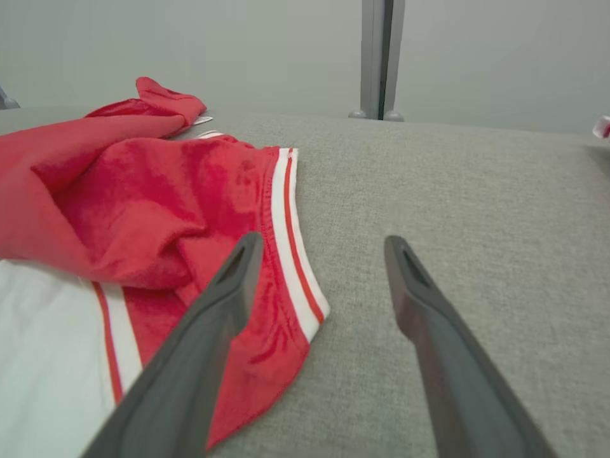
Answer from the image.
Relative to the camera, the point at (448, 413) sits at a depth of two inches.
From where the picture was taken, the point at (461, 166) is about nine inches away.
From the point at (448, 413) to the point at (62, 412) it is six inches.
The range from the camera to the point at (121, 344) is five inches.
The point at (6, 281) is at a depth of seven inches.
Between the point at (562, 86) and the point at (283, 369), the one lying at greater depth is the point at (562, 86).
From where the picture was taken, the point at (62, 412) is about five inches away.
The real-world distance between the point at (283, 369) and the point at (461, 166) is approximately eight inches.
